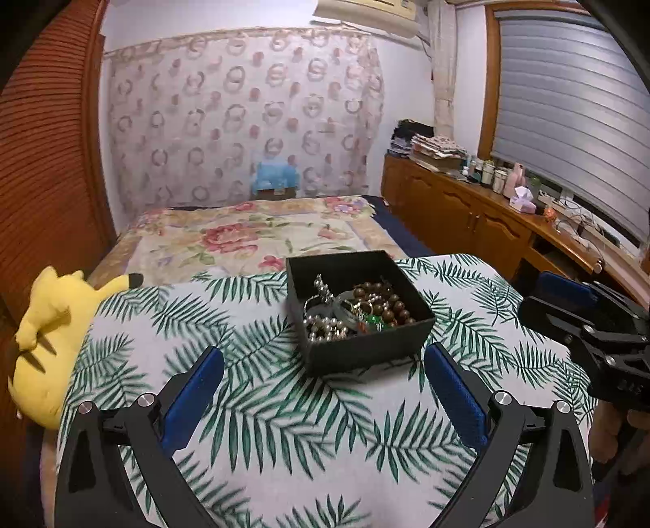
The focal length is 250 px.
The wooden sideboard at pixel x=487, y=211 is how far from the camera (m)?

1.156 m.

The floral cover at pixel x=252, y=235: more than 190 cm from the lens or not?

No.

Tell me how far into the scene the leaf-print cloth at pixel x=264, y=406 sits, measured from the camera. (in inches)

7.8 in.

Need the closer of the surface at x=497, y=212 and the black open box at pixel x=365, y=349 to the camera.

The black open box at pixel x=365, y=349.

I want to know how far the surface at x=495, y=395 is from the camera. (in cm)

6.3 cm.

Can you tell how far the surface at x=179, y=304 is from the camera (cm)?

28.9 cm.

